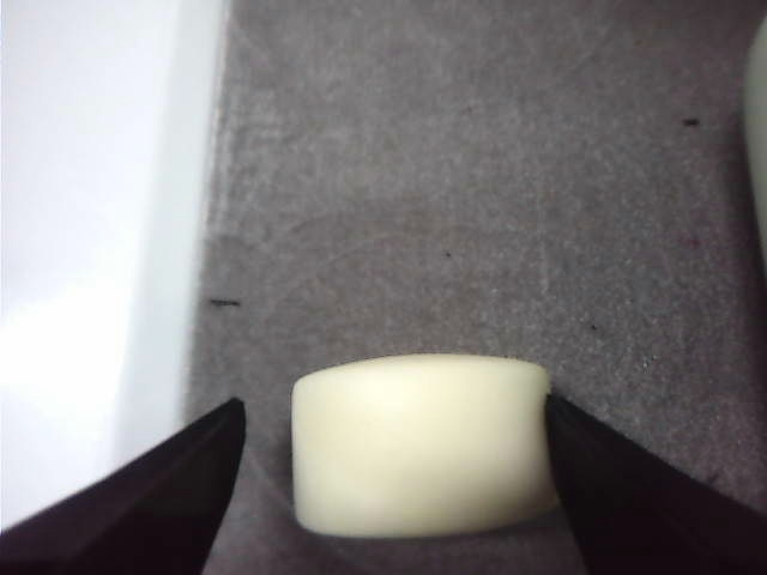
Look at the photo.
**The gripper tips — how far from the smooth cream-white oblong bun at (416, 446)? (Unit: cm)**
Around 2.1 centimetres, I'd say.

